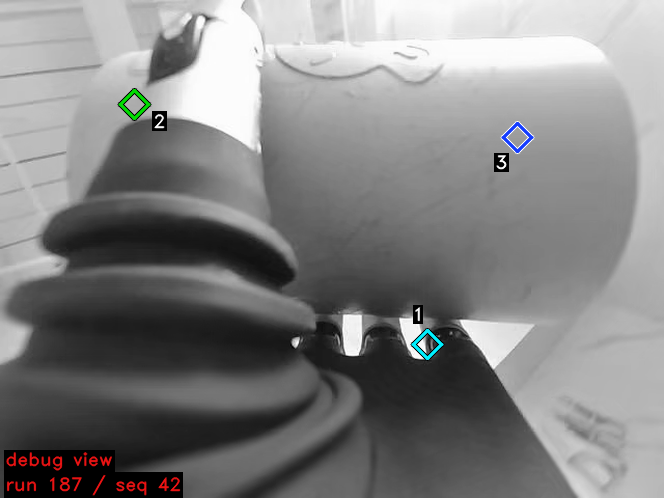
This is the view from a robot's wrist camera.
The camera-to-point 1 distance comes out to 106 mm.
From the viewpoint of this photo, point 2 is 66 mm away.
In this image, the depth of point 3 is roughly 78 mm.
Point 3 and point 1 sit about 69 mm from each other.
